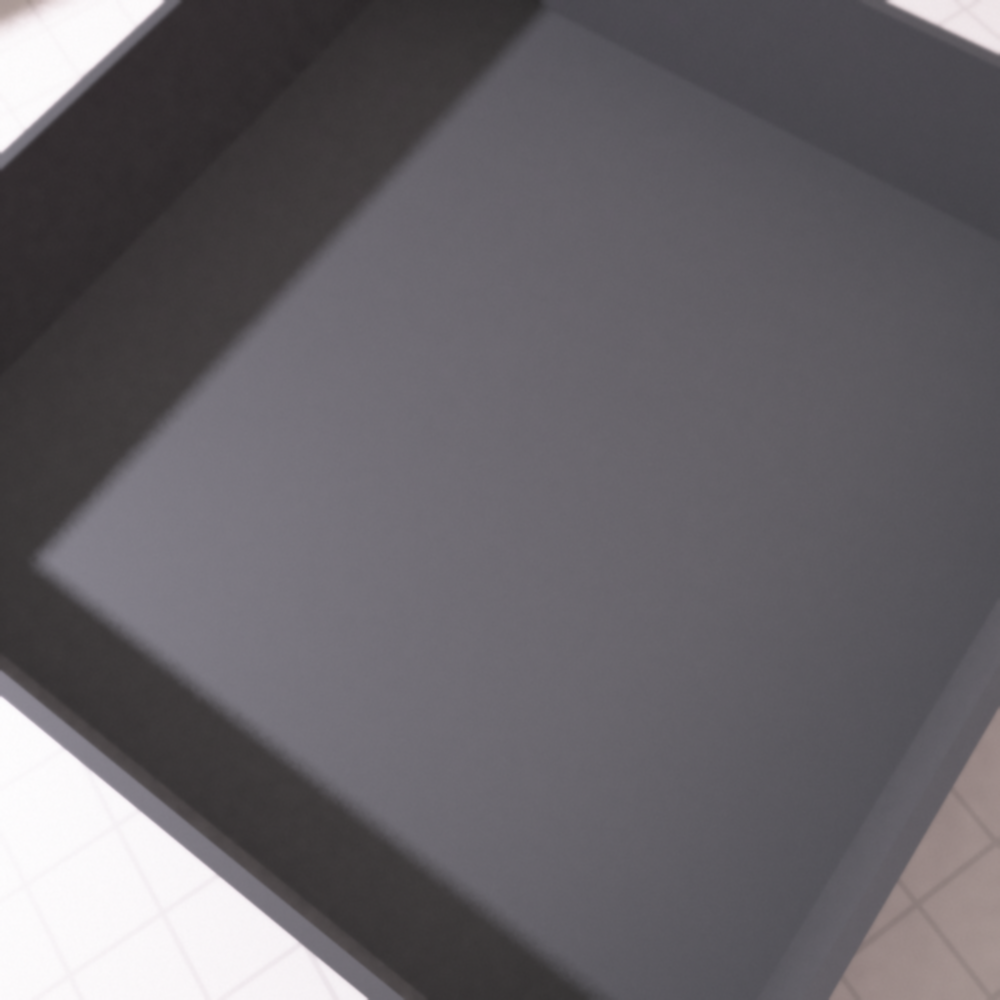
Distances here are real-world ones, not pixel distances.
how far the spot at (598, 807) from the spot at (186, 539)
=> 10.3 cm
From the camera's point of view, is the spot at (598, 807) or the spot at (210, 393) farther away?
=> the spot at (210, 393)
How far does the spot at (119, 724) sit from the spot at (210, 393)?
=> 7.6 cm
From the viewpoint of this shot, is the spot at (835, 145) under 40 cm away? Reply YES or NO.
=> YES
